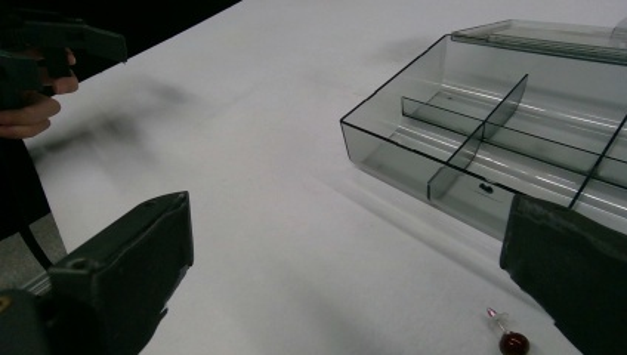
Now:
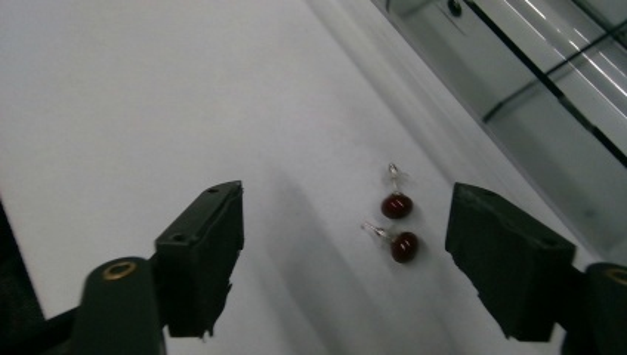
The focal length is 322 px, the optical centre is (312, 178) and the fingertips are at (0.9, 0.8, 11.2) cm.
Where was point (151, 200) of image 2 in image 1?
out of view
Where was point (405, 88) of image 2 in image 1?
[466, 246]
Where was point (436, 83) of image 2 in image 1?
[488, 237]
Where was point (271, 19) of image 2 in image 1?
[343, 224]
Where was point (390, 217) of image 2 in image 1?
out of view
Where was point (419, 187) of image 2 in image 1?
[520, 322]
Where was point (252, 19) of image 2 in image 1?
[328, 227]
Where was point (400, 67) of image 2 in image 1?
[453, 233]
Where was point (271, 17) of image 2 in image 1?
[342, 222]
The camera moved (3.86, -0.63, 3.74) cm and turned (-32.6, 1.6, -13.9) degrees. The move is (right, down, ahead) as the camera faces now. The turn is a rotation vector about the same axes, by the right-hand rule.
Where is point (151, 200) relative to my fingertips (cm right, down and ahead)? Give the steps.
In image 1: out of view, so can't triangulate
Depth ≈ 13.3 cm
Right of the camera = (x − centre x) × depth ÷ focal length = (151 − 312) × 13.3 ÷ 322 = -6.7 cm
Down from the camera = (y − centre y) × depth ÷ focal length = (200 − 178) × 13.3 ÷ 322 = 0.9 cm
Offset = (right, down, depth) − fingertips = (-6.7, 0.9, 13.3) − (0.9, 0.8, 11.2) = (-7.6, 0.1, 2.1) cm
Between the fingers? no
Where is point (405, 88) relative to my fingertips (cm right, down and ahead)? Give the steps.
In image 1: (466, 246)
Lens distortion: small
With the camera's turn undone = (466, 246) rotated by (32.6, -1.6, 13.9) degrees = (459, 94)
Parallax in x = 459 − 405 = 54 px
Pixels from centre = 459 − 312 = 147 px
Depth = (focal length × move right − pixels from centre × move ahead) ÷ parallax = (322 × 3.86 − 147 × 3.74) ÷ 54 = (1242.92 − 549.78) ÷ 54 = 693.14 ÷ 54 = 12.8 cm
Right of the camera = (x − centre x) × depth ÷ focal length = (405 − 312) × 12.8 ÷ 322 = 3.7 cm
Down from the camera = (y − centre y) × depth ÷ focal length = (88 − 178) × 12.8 ÷ 322 = -3.6 cm
Offset = (right, down, depth) − fingertips = (3.7, -3.6, 12.8) − (0.9, 0.8, 11.2) = (2.8, -4.4, 1.6) cm
Between the fingers? no
